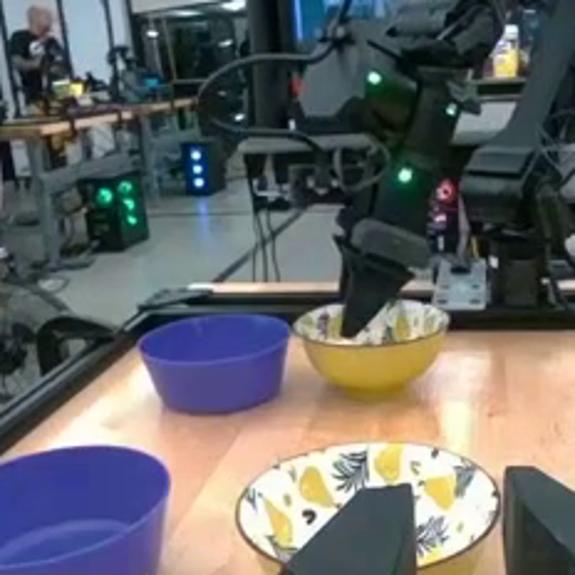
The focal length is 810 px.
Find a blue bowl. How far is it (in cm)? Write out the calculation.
Location: (204, 368)
Endpoints: (144, 364), (283, 364)
Apparent size = 283 - 144 = 139 px
Actual size ~ 10.4 cm
Distance = focal length * actual size / apparent size = 810 * 10.4 / 139 = 60.6 cm
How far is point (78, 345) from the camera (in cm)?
73.8
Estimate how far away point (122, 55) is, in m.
5.353
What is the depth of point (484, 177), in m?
0.725
